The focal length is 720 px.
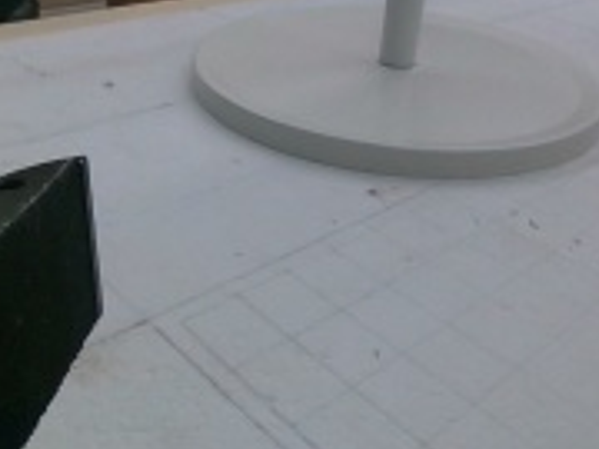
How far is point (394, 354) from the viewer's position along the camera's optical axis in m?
0.202

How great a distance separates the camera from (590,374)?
19.8cm

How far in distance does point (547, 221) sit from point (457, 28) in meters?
0.209

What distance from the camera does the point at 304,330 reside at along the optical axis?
20.8 cm

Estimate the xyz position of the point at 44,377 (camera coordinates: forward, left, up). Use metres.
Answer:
(0.084, 0.029, -0.017)

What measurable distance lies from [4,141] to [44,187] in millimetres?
237

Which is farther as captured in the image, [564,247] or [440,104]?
[440,104]

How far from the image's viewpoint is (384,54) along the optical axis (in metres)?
0.365

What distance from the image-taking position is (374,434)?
0.177 metres

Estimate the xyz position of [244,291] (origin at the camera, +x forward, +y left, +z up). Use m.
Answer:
(0.222, 0.016, -0.020)

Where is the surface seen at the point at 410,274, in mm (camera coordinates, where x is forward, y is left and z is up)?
(233, -36, -16)

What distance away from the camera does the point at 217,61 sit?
0.357m

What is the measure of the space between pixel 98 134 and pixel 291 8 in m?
0.225

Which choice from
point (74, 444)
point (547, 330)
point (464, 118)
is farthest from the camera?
point (464, 118)

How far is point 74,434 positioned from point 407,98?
0.216 metres

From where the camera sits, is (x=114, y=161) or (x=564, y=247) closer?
(x=564, y=247)

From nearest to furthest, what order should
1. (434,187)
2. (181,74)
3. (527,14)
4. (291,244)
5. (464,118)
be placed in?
(291,244) → (434,187) → (464,118) → (181,74) → (527,14)

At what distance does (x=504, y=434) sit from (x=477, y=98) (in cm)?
19.5

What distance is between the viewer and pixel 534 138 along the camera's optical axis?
299mm

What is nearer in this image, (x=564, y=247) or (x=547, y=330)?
(x=547, y=330)

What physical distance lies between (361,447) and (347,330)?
0.041 metres

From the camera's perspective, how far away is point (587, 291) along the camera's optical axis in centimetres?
23.0

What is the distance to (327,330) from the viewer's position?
208 mm
